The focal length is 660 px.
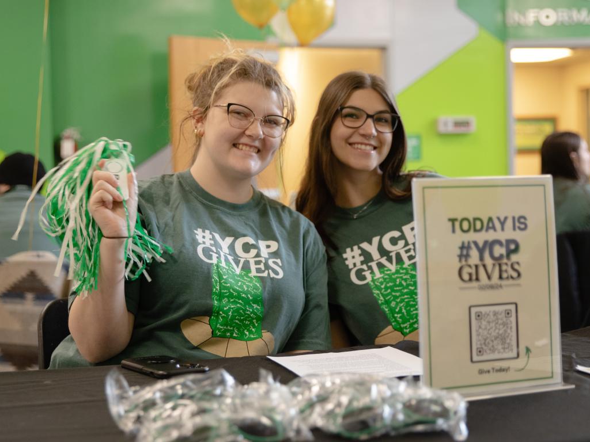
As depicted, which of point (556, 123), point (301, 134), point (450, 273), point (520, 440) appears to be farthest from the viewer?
point (556, 123)

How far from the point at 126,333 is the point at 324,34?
4.07 metres

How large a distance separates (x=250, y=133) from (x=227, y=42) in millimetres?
377

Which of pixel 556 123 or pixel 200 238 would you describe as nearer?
pixel 200 238

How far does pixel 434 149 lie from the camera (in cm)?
526

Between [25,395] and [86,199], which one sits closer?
[25,395]

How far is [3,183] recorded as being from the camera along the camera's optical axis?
321 cm

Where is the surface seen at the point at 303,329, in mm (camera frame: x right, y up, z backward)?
(19, -251, -1529)

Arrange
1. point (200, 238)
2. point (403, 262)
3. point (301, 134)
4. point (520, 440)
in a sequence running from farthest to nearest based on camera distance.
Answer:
1. point (301, 134)
2. point (403, 262)
3. point (200, 238)
4. point (520, 440)

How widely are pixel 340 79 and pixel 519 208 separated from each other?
1151 mm

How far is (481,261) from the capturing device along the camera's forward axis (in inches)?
33.9

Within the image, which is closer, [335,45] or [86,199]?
[86,199]

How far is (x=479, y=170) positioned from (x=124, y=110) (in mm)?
2778

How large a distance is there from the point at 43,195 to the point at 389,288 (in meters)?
2.62

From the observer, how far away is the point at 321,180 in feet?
6.38

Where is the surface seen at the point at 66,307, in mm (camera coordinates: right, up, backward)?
(-503, -190, -1459)

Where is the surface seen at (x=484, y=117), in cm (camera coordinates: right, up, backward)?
(151, 83, -528)

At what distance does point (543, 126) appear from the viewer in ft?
28.5

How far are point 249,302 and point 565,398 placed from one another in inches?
27.9

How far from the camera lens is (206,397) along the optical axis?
716 millimetres

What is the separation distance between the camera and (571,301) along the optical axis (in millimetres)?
2333

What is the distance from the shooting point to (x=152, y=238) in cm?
137

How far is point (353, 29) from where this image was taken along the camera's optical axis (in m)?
5.04
